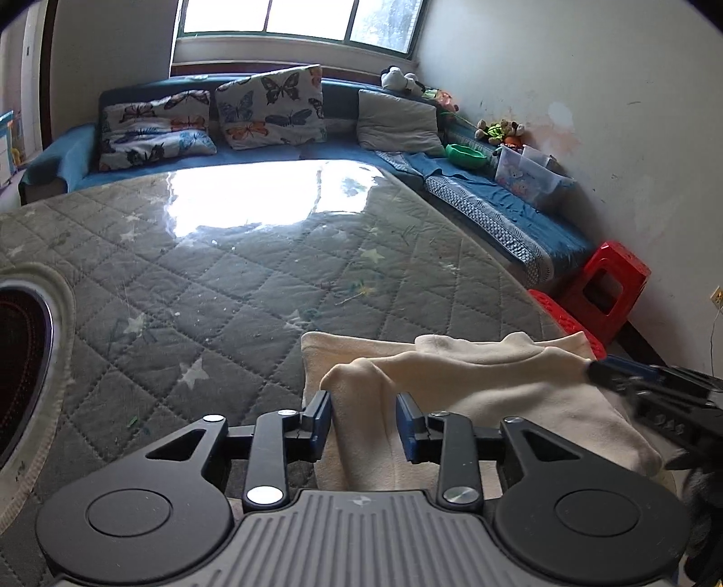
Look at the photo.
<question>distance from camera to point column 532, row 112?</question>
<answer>1.68 m</answer>
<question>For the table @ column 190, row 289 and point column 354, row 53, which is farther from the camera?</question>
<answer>point column 354, row 53</answer>
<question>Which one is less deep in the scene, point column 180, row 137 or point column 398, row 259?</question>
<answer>point column 398, row 259</answer>
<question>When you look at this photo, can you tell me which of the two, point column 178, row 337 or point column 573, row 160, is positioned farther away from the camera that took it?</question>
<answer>point column 573, row 160</answer>
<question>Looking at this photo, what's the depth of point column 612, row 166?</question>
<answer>1.35 m</answer>
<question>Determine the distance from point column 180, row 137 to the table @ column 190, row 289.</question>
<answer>1.50 m</answer>
